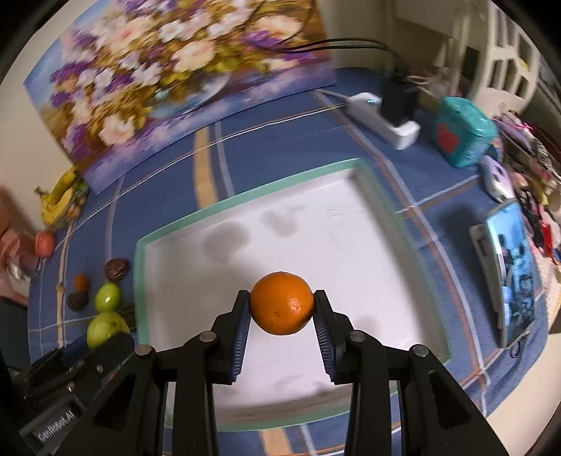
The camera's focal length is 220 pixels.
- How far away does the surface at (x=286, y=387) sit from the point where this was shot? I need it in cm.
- 16.7 cm, roughly.
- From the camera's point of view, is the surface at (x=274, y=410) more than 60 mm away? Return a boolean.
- true
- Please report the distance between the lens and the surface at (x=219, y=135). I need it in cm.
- 32.5 cm.
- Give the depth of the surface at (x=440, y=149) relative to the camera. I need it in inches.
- Roughly 9.1 in from the viewpoint.
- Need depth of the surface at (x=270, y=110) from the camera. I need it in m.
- 0.331 m or so.
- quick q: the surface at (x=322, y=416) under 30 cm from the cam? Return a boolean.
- true
